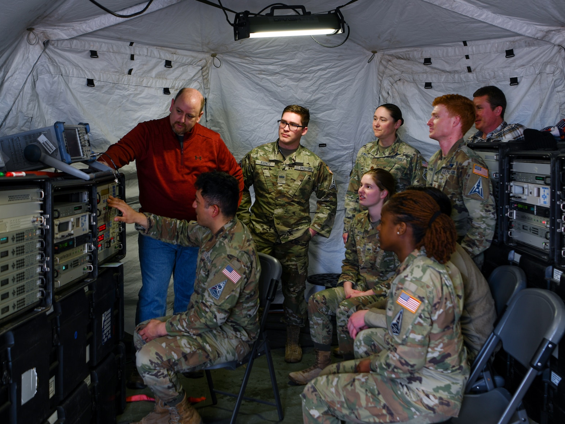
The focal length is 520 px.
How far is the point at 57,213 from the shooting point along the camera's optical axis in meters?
2.39

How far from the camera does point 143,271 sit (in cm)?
357

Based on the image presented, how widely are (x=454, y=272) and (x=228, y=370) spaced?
7.32 ft

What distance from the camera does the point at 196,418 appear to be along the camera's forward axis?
2811mm

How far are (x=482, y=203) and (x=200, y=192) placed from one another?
5.14 feet

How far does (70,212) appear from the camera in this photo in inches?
99.3

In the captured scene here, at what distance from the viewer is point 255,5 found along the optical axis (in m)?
4.03

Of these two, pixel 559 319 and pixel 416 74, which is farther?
pixel 416 74

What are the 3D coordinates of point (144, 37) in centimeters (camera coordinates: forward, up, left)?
(418, 139, 110)

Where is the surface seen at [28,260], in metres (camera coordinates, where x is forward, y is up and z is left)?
(2.12, -0.20, 1.02)

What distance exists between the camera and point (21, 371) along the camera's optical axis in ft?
6.71

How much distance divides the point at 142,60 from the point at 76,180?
2.12 m

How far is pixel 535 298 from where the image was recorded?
2.25 metres

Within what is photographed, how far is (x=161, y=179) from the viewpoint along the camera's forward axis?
11.6 feet

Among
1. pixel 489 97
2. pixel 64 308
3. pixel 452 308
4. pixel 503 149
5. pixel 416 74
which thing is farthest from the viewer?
pixel 416 74

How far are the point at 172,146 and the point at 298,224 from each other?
123cm

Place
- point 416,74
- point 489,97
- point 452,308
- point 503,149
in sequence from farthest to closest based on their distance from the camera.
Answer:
point 416,74
point 489,97
point 503,149
point 452,308

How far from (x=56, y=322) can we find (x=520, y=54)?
3.76 m

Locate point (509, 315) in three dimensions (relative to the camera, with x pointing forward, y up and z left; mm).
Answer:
(2384, -483, -1058)

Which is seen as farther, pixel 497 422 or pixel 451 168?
pixel 451 168

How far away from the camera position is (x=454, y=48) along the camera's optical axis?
435 cm

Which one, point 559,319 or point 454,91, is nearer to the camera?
point 559,319

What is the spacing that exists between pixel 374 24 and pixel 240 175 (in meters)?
1.67
